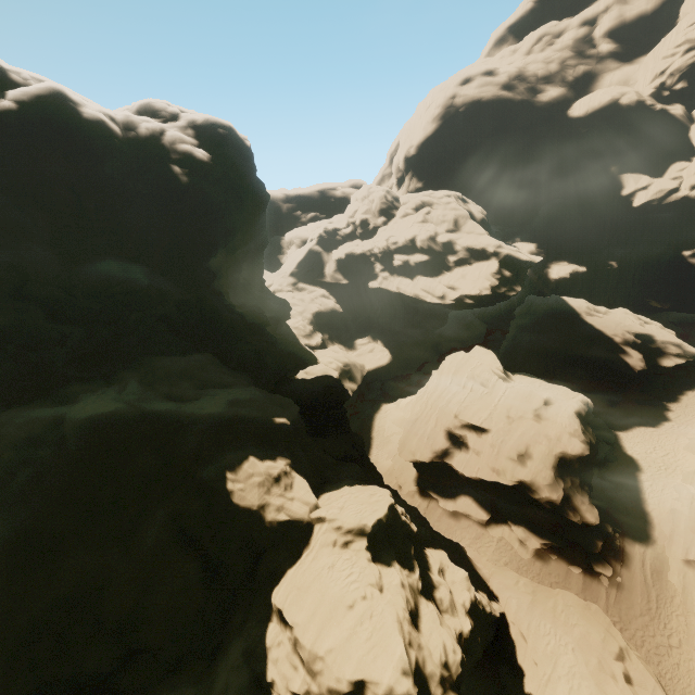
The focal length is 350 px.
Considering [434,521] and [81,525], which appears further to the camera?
[434,521]

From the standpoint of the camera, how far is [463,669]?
12.8 m

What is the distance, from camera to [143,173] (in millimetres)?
27359

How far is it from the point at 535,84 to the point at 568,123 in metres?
14.1

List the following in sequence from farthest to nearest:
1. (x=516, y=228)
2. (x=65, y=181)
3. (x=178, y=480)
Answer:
(x=516, y=228)
(x=65, y=181)
(x=178, y=480)

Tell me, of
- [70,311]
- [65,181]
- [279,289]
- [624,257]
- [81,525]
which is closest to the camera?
[81,525]

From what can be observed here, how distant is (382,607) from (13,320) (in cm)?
2233

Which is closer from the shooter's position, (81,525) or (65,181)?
(81,525)

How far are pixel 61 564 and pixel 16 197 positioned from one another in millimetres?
22104

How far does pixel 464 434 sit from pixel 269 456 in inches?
740

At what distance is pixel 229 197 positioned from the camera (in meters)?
30.5

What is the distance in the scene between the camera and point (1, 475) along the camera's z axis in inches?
590

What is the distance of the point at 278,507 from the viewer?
1648 centimetres

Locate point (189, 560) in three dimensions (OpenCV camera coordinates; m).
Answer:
(-7.12, 9.61, 15.65)

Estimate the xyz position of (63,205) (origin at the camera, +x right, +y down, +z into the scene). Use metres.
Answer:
(-19.96, -9.96, 24.42)

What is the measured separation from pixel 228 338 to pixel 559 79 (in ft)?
318

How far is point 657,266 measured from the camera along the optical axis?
2414 inches

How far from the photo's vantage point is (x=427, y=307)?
52.4 meters

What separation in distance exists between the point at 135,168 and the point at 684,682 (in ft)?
159

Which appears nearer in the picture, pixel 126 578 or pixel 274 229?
pixel 126 578

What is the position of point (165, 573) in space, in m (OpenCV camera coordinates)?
(-7.82, 9.73, 14.94)

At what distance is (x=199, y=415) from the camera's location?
18.8 meters

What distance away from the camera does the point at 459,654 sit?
1295cm
